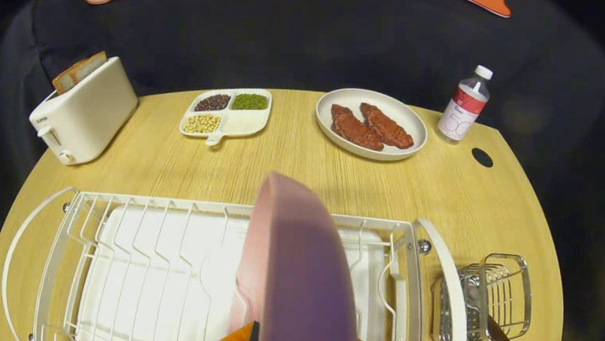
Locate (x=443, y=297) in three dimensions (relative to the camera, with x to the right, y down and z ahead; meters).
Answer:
(0.149, 0.138, 0.204)

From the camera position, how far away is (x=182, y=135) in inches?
15.38

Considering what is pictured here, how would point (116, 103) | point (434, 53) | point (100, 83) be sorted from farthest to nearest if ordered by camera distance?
point (434, 53)
point (116, 103)
point (100, 83)

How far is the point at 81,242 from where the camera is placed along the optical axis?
217 mm

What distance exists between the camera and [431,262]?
0.260 metres

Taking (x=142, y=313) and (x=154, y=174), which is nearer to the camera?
(x=142, y=313)

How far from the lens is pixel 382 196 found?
0.325m

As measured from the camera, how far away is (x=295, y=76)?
53.5 cm

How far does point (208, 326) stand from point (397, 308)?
18.7cm

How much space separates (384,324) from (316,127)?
0.335m

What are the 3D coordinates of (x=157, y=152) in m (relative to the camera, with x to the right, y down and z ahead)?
(-0.225, -0.042, 0.362)

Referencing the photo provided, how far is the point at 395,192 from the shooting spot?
1.089 feet

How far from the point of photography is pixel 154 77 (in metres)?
0.537

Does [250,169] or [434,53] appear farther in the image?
[434,53]

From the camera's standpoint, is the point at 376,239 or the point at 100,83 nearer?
the point at 376,239

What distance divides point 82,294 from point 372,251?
0.356 meters

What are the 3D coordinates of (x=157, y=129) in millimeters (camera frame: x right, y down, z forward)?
(-251, -97, 404)

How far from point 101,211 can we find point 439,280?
1.407 ft

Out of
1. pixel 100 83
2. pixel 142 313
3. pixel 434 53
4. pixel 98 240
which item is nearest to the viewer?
pixel 142 313

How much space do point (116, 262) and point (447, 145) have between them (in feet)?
1.805

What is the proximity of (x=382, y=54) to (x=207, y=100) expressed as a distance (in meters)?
0.356

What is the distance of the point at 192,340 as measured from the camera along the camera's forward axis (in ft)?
0.591

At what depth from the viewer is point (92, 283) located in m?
0.201
